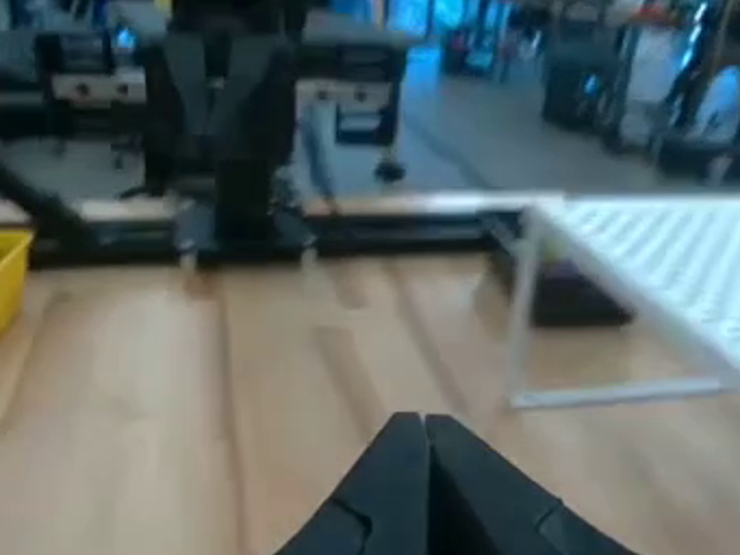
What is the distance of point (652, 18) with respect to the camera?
418.7 centimetres

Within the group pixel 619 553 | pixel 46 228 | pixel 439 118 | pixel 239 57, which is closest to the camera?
pixel 619 553

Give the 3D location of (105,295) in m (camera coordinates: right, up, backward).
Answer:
(-0.215, -0.015, -0.569)

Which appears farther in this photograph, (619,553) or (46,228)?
(46,228)

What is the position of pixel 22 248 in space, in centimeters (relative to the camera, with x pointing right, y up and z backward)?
(-25.3, 2.1, -51.1)

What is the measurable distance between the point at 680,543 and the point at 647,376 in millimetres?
169

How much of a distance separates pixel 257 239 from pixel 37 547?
35.5cm

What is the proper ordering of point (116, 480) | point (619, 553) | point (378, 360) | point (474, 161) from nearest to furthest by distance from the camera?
1. point (619, 553)
2. point (116, 480)
3. point (378, 360)
4. point (474, 161)

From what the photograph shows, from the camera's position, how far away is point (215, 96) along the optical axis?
0.33 m

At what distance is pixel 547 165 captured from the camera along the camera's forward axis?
12.988 feet

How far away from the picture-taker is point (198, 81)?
338mm

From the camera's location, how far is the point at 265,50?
1.146 ft

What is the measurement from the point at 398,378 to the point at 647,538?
0.19 metres

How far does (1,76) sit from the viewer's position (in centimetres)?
96.6

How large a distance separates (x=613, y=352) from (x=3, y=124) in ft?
2.74

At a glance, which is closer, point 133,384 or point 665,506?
point 665,506

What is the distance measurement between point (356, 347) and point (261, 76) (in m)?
0.23

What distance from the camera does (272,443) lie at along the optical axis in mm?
408

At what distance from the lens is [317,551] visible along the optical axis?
0.206ft

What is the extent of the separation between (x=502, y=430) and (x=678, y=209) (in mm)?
166

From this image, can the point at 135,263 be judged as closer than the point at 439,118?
Yes

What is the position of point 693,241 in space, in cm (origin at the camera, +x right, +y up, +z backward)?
(16.5, 1.8, -36.0)

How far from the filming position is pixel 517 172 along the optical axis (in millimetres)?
3790
